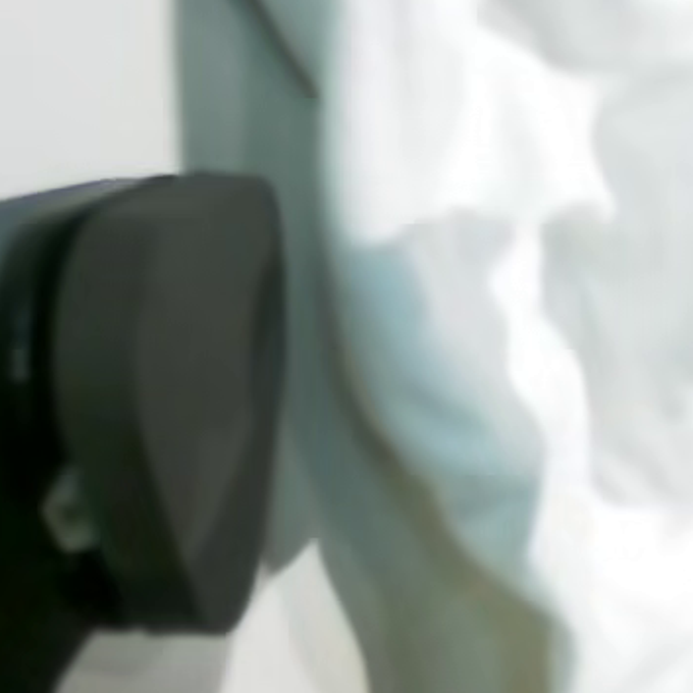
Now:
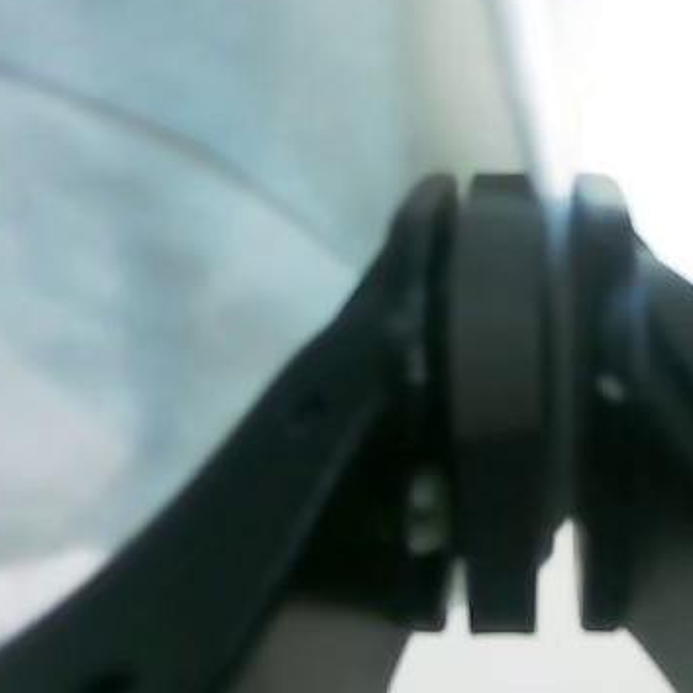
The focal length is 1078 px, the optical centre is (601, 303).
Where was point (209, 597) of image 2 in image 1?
on the gripper
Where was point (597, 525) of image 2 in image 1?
on the gripper
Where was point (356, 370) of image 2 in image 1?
on the gripper
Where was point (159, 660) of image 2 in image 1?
on the gripper
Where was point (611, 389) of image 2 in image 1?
on the gripper
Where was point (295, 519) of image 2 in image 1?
on the gripper
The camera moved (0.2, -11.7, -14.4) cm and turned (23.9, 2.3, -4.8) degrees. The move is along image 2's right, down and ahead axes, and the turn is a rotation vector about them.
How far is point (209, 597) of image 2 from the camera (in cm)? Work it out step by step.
Same point in image 1: it moves with the camera, so can't triangulate
Depth ~ 6.4 cm
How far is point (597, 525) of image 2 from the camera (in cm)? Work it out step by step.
Same point in image 1: it moves with the camera, so can't triangulate
Depth ~ 10.0 cm
